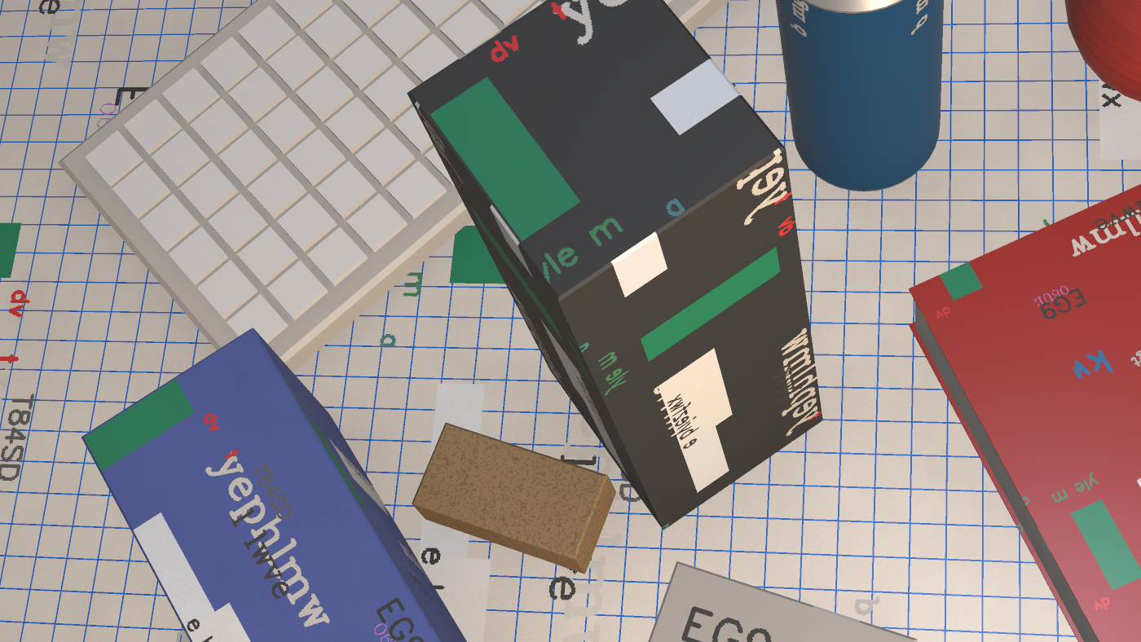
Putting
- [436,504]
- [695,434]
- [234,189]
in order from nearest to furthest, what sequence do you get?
[695,434] → [436,504] → [234,189]

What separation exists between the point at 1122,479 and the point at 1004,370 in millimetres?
51

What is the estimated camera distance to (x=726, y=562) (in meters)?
0.64

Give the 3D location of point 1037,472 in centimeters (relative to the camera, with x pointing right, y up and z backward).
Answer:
(14.8, -4.8, -60.2)

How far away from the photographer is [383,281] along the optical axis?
69.2 cm

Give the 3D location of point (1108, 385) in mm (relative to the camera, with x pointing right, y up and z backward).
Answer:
(173, -21, -609)

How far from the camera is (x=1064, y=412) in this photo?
23.93 inches

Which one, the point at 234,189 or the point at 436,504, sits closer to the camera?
the point at 436,504

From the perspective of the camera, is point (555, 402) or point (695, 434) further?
point (555, 402)

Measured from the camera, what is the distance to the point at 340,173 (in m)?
0.70

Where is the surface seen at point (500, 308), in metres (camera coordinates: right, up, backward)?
(-0.025, 0.005, -0.692)

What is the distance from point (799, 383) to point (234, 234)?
225 millimetres

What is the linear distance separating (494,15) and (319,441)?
0.21m

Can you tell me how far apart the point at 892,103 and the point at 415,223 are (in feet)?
0.60

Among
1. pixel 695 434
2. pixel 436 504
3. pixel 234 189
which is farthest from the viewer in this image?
pixel 234 189

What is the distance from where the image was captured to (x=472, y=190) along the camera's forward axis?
48.7cm

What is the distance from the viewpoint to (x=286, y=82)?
28.45 inches

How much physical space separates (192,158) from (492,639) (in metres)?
0.22

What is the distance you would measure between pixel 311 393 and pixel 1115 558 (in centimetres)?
28.8

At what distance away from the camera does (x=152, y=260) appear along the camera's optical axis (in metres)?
0.71

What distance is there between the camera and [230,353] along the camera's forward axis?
23.79 inches

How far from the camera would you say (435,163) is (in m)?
0.70
